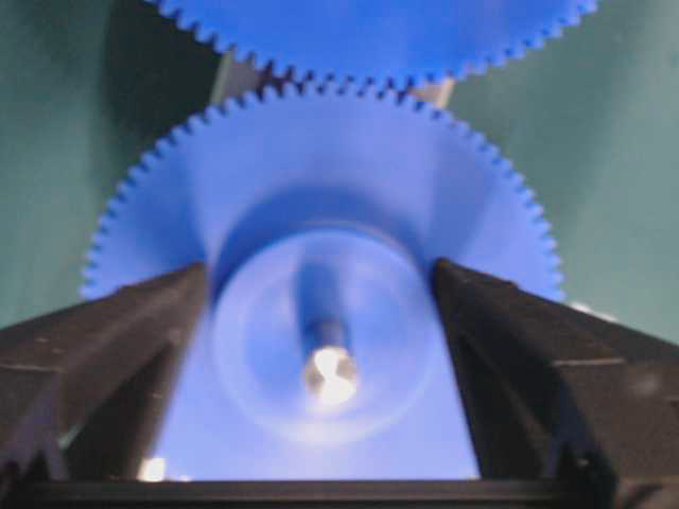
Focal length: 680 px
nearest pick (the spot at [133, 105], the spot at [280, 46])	The spot at [280, 46]
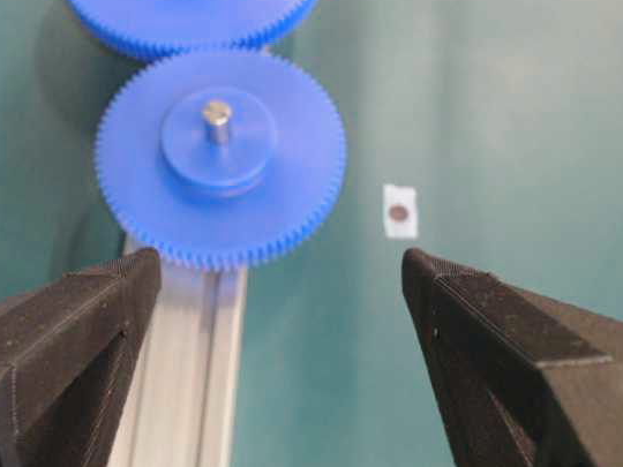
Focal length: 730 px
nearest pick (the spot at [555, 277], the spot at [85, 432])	The spot at [85, 432]
